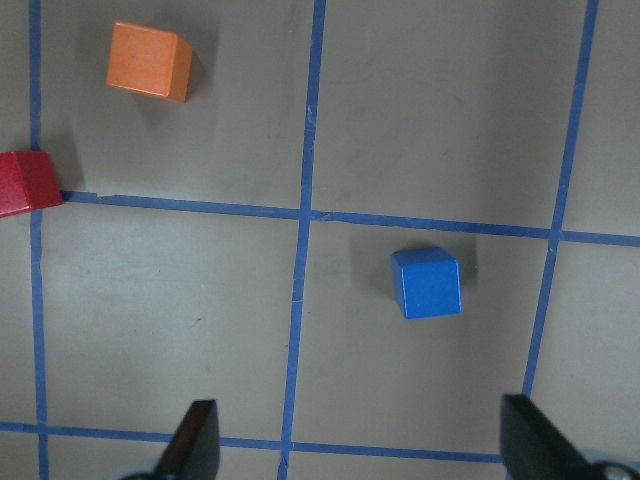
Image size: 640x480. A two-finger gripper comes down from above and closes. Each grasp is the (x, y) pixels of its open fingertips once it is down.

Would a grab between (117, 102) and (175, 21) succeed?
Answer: Yes

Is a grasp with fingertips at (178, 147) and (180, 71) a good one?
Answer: No

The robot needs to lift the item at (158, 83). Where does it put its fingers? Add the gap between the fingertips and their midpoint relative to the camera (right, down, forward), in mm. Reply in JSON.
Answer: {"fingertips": [[144, 109], [165, 23]], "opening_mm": 71, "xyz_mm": [-138, -143, 383]}

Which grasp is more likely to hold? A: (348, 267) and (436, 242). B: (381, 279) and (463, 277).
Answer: B

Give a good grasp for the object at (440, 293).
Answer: [[384, 284], [461, 275]]

